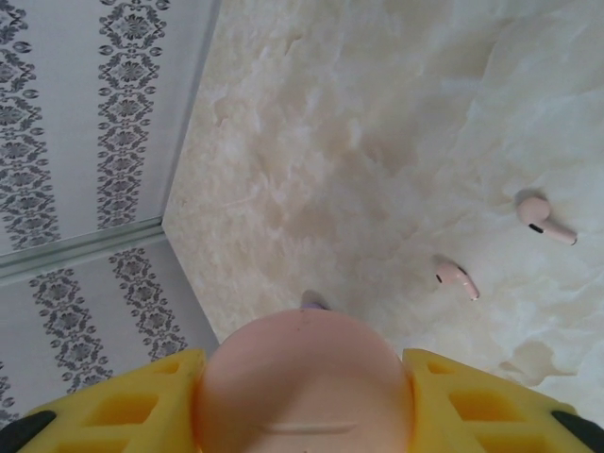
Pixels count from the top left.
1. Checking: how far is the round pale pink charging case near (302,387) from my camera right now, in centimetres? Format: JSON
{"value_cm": 7.2}
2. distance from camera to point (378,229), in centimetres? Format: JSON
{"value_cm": 30.7}
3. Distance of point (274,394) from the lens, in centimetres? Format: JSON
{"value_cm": 7.2}
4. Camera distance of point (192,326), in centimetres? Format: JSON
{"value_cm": 73.7}
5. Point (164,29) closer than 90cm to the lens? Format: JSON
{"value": true}
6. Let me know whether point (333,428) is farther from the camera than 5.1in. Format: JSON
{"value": false}
